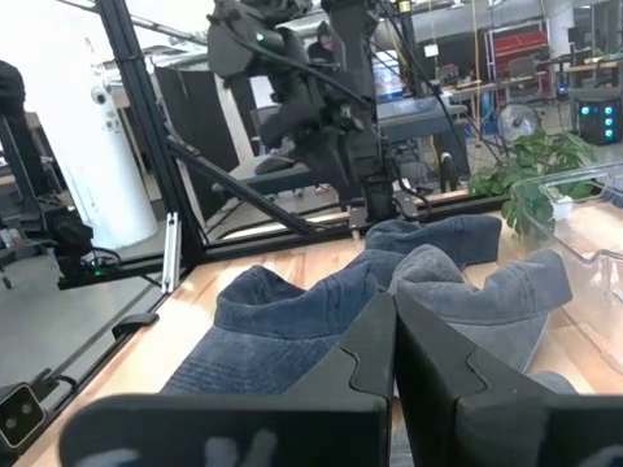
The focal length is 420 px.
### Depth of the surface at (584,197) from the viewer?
About 566 millimetres from the camera.

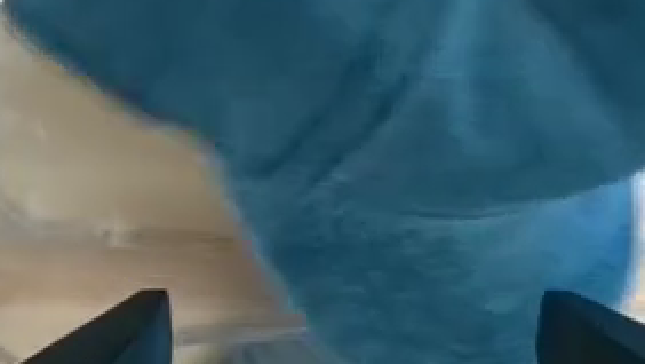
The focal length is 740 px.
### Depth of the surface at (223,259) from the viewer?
About 282 millimetres from the camera.

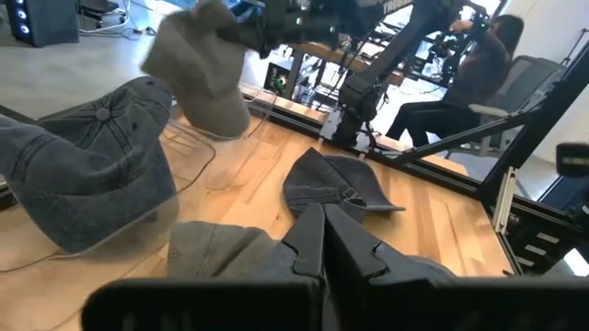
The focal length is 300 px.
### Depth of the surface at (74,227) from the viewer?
About 291 millimetres from the camera.

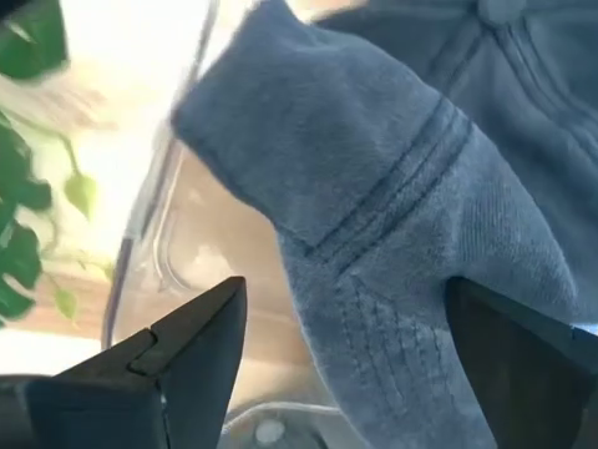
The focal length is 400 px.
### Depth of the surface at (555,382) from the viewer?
About 64 millimetres from the camera.

